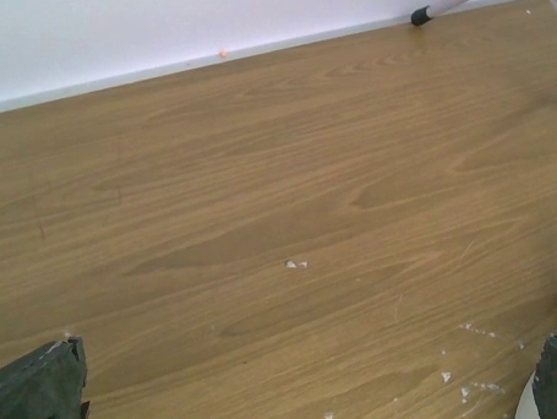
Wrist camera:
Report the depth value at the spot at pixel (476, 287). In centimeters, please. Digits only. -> 36.9
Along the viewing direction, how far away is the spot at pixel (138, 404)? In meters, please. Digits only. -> 0.312
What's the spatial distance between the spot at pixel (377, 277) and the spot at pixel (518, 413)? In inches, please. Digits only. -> 5.2
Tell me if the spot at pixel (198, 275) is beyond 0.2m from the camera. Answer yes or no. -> Yes
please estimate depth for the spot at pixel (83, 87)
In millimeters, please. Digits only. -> 490
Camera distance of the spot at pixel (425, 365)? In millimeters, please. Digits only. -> 332
